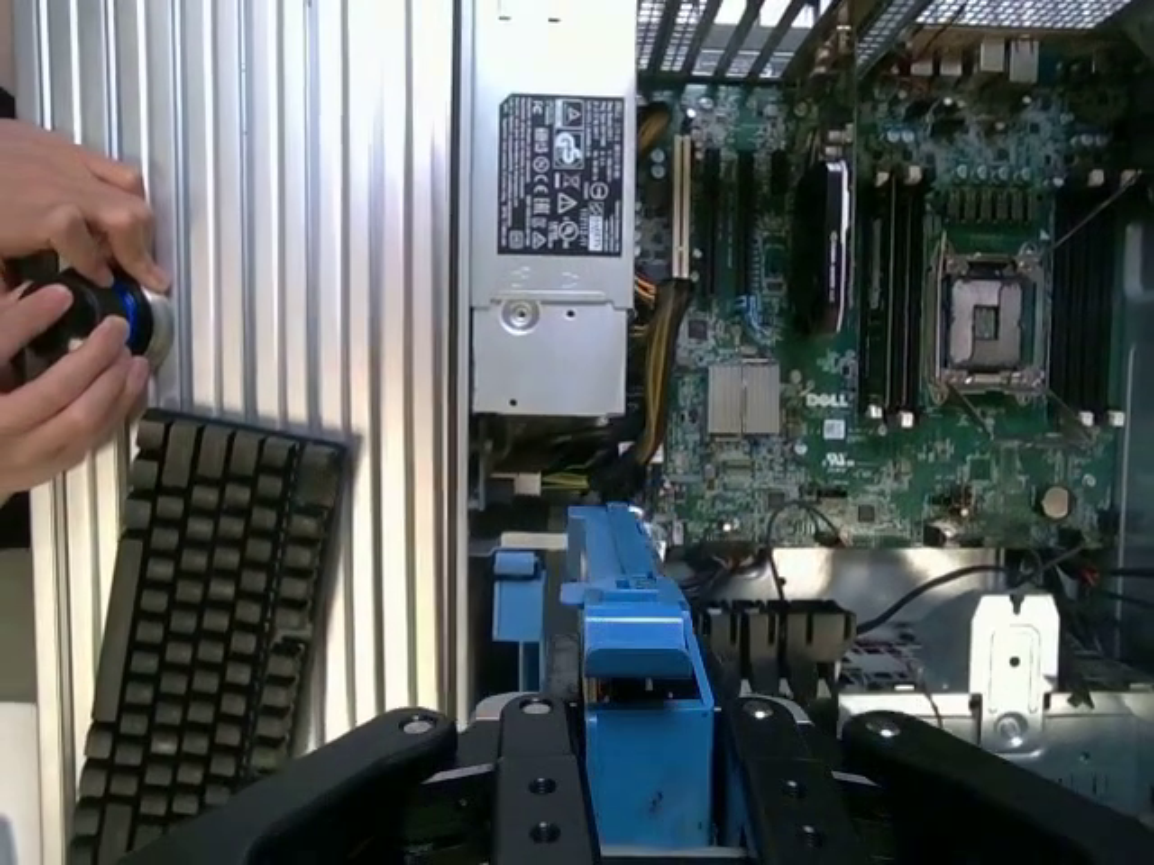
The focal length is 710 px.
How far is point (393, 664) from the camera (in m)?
0.47
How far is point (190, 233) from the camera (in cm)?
45.0
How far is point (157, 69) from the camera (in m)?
0.45
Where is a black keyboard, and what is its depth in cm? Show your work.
Pixel: (229, 509)
Endpoints: (104, 634), (306, 673)
Size in the image = √((306 - 104)² + (673 - 634)²) = 206 px
Real size ≈ 12.3 cm
Depth = focal length × real size / size in the image = 710 × 12.3 / 206 = 42.4 cm
